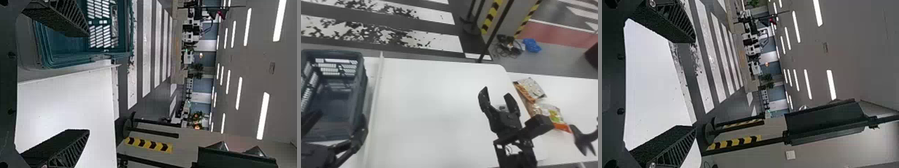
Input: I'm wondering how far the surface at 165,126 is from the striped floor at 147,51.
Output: 1.66 meters.
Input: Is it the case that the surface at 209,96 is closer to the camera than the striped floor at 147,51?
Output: No.
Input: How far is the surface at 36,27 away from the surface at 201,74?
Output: 14.22 meters.
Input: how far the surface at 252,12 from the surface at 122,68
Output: 5.16 meters.
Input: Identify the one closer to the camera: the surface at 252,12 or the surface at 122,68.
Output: The surface at 122,68.
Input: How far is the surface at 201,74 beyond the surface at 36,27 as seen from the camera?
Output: 13.39 meters.
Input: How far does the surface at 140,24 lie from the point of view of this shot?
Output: 2.98 meters.
